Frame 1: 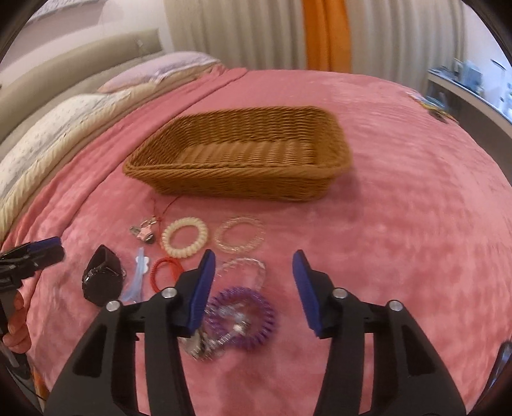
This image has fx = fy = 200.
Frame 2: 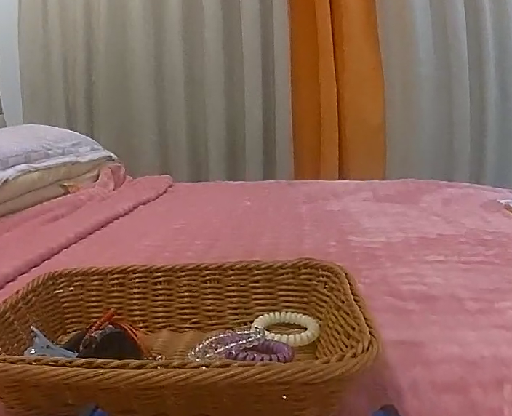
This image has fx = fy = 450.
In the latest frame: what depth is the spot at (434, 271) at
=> 535mm
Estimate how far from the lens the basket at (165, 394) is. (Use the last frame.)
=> 235mm
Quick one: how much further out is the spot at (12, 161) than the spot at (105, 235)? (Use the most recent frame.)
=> 152mm
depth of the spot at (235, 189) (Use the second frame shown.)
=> 1302mm
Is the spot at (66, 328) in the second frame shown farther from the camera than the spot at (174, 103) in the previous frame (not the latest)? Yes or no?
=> no
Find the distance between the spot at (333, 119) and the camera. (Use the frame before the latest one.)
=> 243mm
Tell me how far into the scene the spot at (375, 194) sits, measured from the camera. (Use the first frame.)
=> 215mm
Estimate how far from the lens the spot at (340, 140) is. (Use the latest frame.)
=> 2006mm
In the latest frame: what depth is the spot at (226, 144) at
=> 2058mm
